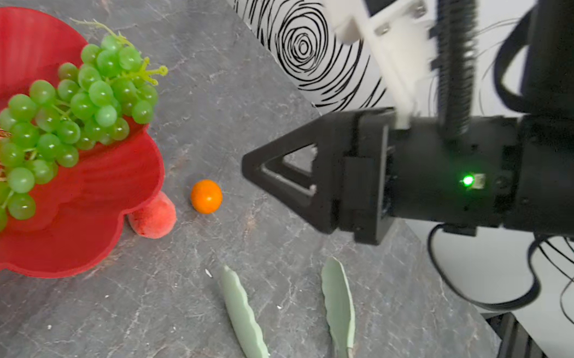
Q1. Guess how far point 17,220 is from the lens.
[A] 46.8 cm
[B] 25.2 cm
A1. [B] 25.2 cm

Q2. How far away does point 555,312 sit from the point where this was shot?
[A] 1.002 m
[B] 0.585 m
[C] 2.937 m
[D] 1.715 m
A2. [B] 0.585 m

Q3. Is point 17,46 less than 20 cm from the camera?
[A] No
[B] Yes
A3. [A] No

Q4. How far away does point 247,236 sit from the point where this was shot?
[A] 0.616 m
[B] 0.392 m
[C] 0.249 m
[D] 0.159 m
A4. [B] 0.392 m

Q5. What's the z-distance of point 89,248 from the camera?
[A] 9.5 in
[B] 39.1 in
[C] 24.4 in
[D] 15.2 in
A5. [A] 9.5 in

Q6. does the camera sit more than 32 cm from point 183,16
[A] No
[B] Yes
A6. [B] Yes

